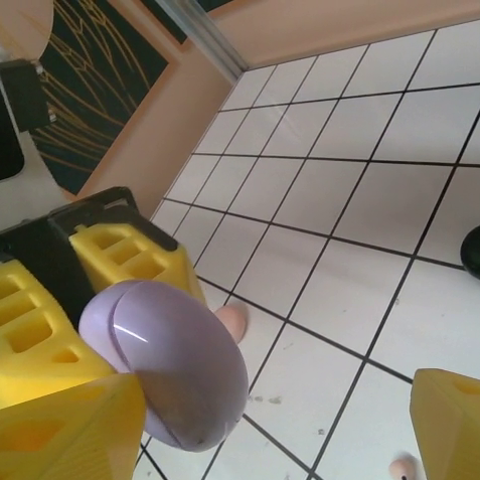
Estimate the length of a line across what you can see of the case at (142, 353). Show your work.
Actual size: about 4.6 cm
Edges: (79, 326), (247, 398)
Size in pixels = sqrt((247 - 79)^2 + (398 - 326)^2) = 183 px
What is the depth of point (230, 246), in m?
0.53
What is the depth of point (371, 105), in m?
0.49
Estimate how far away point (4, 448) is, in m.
0.07
